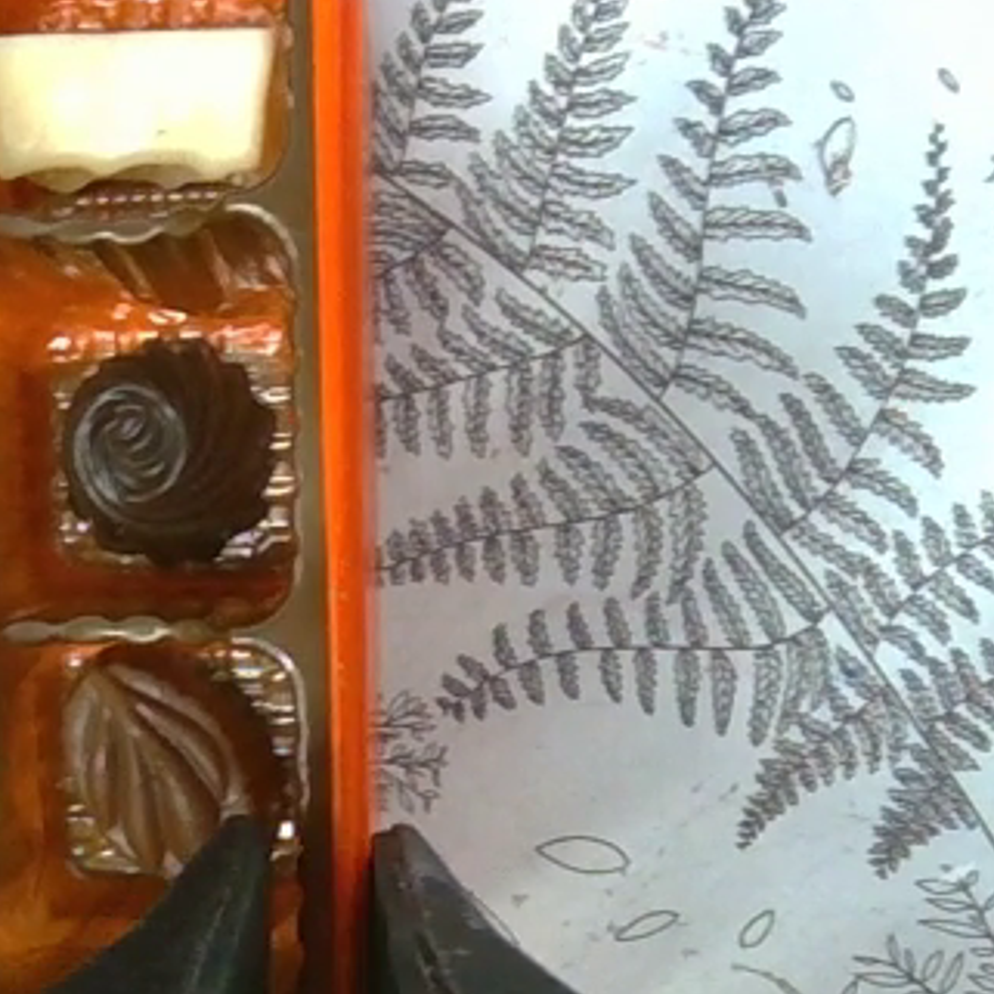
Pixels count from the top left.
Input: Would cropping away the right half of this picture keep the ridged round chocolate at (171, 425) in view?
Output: Yes.
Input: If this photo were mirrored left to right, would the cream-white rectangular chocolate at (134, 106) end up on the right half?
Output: Yes.
